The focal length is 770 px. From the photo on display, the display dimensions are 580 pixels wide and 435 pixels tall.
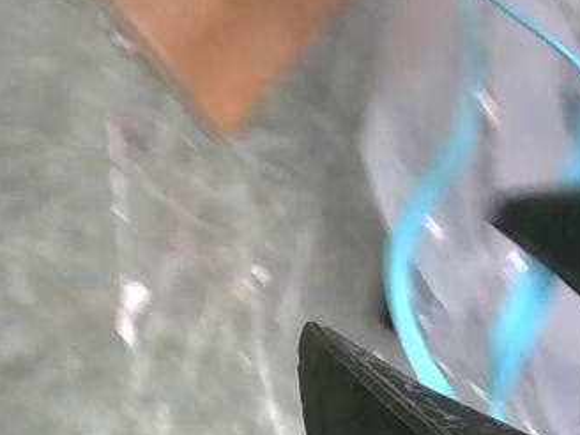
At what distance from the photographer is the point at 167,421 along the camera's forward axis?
1.234 ft

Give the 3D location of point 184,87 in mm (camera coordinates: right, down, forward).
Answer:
(-53, -65, 383)

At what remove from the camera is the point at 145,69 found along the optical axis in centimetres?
38.0

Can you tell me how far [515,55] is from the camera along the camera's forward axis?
1.931 feet

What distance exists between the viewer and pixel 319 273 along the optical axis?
1.478 feet

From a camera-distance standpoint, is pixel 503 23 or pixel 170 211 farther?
pixel 503 23

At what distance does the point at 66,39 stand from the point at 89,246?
0.099 m

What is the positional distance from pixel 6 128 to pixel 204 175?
0.363ft

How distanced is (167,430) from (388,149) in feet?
0.735

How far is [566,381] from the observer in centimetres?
59.9

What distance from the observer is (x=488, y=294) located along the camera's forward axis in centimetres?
55.2

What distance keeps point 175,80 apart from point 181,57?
0.012 meters

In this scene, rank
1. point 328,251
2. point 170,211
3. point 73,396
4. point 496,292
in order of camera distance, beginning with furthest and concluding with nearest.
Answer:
point 496,292, point 328,251, point 170,211, point 73,396

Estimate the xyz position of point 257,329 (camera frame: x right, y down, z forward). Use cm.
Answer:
(-1.9, 6.1, 41.8)

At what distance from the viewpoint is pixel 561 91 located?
2.041 ft

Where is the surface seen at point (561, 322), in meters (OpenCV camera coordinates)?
(0.192, 0.078, 0.608)

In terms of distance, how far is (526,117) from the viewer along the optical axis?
1.944 ft

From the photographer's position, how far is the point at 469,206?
54.4 centimetres

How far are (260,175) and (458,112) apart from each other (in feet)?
0.578

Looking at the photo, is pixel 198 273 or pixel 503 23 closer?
pixel 198 273

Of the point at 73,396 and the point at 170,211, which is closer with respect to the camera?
the point at 73,396

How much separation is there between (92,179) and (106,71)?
0.177 feet

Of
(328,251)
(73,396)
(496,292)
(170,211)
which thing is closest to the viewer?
(73,396)
